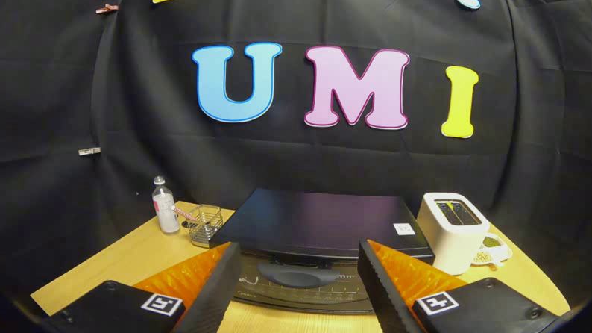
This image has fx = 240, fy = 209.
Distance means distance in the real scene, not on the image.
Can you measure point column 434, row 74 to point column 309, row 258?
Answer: About 84 cm.
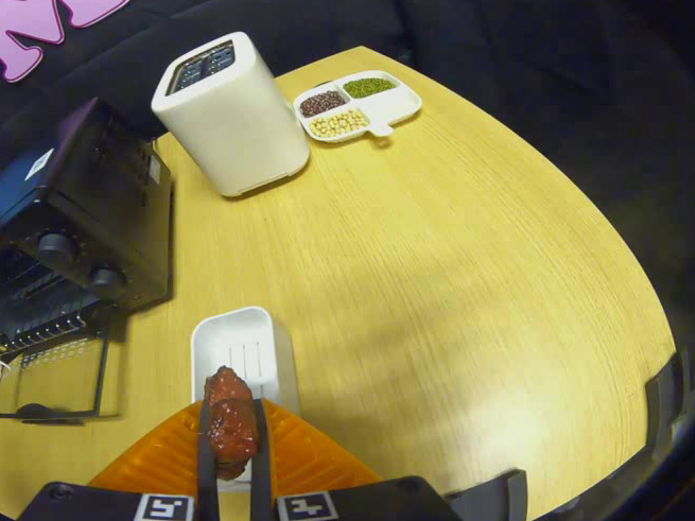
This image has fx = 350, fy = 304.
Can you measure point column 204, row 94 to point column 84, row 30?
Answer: About 54 cm.
